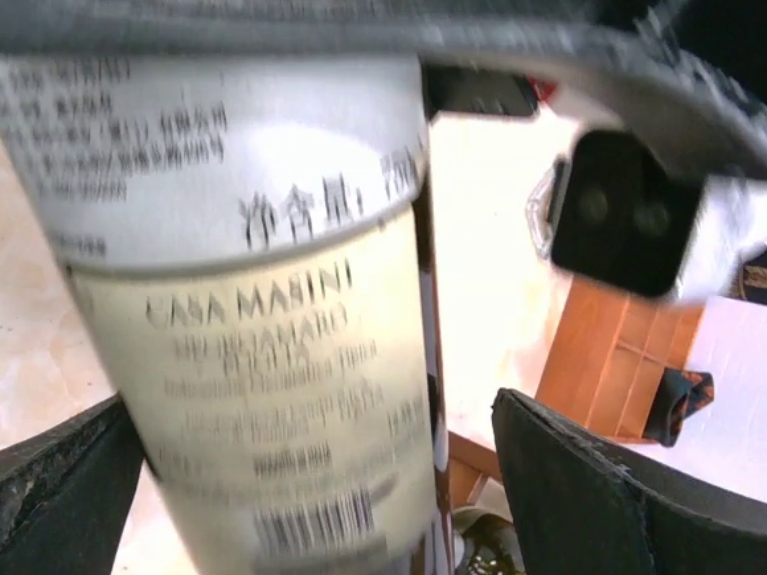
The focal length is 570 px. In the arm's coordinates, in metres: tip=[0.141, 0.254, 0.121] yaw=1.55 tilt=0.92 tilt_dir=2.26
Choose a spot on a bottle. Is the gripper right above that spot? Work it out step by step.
Bottle: pixel (221, 172)
Spot straight below the gripper: (321, 399)
Offset right in the image ~ -0.049 m
Offset up in the image ~ 0.061 m
Image right, in the arm's axes = (cos(yaw), sin(yaw)) = (cos(1.55), sin(1.55)) = (0.021, 1.000)
Image up, in the arm's axes = (-sin(yaw), cos(yaw)) = (-1.000, 0.021)
Move = offset right * image right + offset up * image up = -0.049 * (0.021, 1.000) + 0.061 * (-1.000, 0.021) = (-0.062, -0.048) m
New position = tip + move = (0.141, 0.254) + (-0.062, -0.048) = (0.079, 0.206) m
Distance to move = sqrt((-0.062)**2 + (-0.048)**2) = 0.078 m
Lined up (within 0.02 m)? 0.078 >= 0.02, so no
